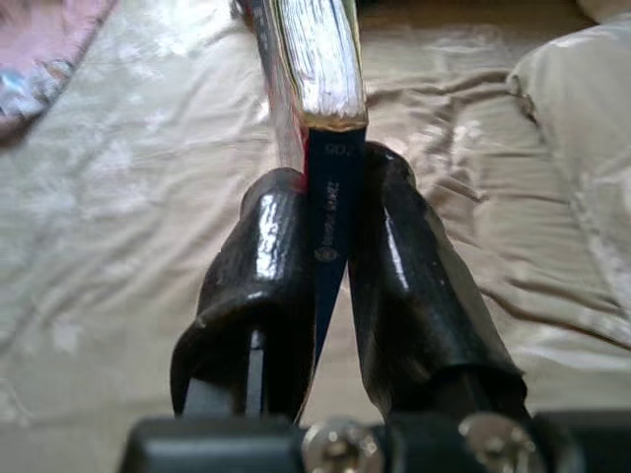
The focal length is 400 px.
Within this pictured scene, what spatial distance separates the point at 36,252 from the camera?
0.534 meters

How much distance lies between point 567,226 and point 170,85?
27.24 inches

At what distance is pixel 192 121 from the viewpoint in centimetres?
67.1

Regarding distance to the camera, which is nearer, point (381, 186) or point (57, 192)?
point (381, 186)

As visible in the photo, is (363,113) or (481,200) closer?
(363,113)

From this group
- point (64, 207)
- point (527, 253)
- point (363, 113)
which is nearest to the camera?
point (363, 113)

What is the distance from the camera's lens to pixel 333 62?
0.072 metres

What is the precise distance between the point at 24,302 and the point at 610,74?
2.517ft

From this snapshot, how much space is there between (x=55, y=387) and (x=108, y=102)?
1.711 feet

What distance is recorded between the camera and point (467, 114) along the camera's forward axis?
0.604 metres

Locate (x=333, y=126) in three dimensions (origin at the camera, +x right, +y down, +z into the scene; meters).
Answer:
(0.004, -0.018, 0.066)

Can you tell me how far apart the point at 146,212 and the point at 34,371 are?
0.232m

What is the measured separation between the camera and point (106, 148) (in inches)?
25.78

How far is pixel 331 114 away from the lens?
0.067 m

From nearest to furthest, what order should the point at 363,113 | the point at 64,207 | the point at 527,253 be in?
the point at 363,113
the point at 527,253
the point at 64,207

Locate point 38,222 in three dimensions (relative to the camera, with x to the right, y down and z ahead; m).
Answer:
(-0.392, -0.014, 0.568)

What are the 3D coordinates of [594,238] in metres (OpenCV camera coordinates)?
(0.314, 0.008, 0.431)

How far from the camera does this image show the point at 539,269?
1.423ft

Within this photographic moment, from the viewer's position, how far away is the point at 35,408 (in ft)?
1.339

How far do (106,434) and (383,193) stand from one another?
0.431m

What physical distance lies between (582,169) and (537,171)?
0.072 meters

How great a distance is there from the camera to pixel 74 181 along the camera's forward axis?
61.2 cm
